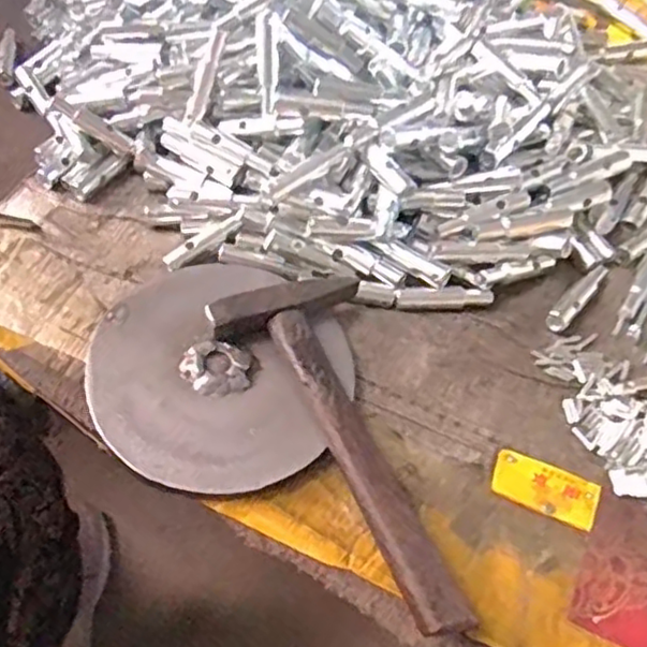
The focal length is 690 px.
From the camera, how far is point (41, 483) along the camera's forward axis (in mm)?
453

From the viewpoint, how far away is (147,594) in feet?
2.62

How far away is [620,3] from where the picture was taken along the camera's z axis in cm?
55.1

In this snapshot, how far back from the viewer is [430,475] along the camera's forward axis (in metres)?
0.31

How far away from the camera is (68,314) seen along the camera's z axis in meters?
0.35

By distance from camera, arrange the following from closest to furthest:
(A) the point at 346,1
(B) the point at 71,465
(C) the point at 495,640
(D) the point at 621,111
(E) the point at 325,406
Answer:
(C) the point at 495,640
(E) the point at 325,406
(A) the point at 346,1
(D) the point at 621,111
(B) the point at 71,465

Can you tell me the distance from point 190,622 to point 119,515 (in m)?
0.17

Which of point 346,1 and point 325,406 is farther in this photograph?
point 346,1

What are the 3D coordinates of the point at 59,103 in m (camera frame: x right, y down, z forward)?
(-0.157, -0.131, 0.403)

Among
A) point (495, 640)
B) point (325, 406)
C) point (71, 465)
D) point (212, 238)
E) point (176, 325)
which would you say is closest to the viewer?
point (495, 640)

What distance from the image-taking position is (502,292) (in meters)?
0.39

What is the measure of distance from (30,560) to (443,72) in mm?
404

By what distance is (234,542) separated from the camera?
2.697ft

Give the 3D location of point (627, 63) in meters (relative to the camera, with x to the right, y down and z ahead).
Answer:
(0.206, -0.177, 0.514)

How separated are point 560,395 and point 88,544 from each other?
690 millimetres

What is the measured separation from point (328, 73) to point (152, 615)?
0.66 meters

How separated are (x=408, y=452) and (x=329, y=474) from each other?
3.8cm

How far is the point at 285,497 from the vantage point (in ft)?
1.00

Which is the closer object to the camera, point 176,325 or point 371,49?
point 176,325

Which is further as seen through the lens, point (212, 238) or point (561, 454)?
point (212, 238)

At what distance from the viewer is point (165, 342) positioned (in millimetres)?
335

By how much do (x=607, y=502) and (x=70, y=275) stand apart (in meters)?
0.29

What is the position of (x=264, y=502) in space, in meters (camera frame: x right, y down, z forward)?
(-0.027, 0.080, 0.302)
